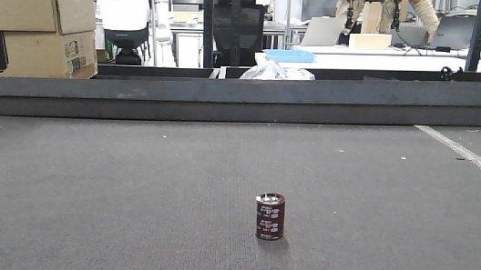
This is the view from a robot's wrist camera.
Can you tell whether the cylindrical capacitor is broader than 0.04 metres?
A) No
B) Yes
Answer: A) No
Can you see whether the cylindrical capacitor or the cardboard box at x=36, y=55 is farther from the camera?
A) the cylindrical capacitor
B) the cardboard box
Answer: B) the cardboard box
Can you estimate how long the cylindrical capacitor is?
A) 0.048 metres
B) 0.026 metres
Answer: A) 0.048 metres
